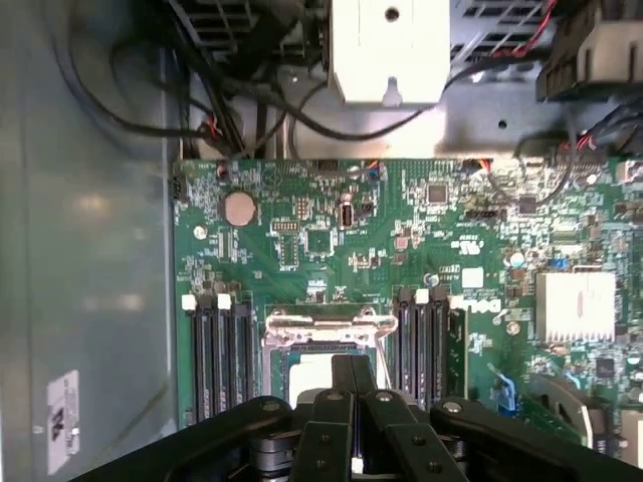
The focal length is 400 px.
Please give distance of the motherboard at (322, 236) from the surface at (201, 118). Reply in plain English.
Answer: The vector from the motherboard at (322, 236) to the surface at (201, 118) has a length of 0.109 metres.
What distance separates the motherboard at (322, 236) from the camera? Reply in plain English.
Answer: As far as I can tell, the motherboard at (322, 236) is 0.246 metres from the camera.
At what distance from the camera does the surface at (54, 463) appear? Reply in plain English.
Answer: The range from the camera to the surface at (54, 463) is 0.131 metres.
